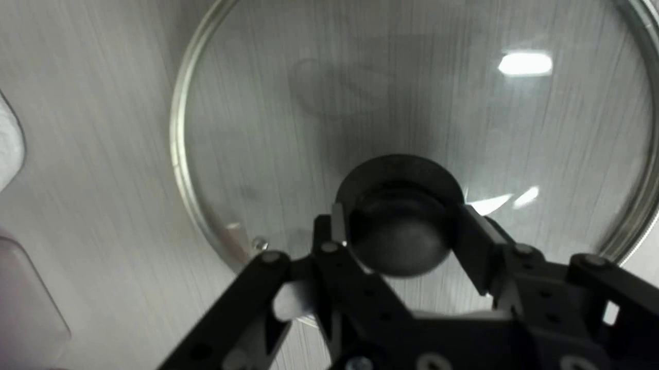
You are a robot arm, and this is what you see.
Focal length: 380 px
how much farther the spot at (99, 173) is than the spot at (551, 293) = 0.174 m
d_depth(the spot at (235, 257), the spot at (516, 270)) = 0.153 m
camera range to the spot at (611, 173) = 0.198 m
further back: the spot at (68, 219) or the spot at (185, 91) = The spot at (68, 219)
est. distance the spot at (68, 219) to the spot at (185, 91) = 0.175 m
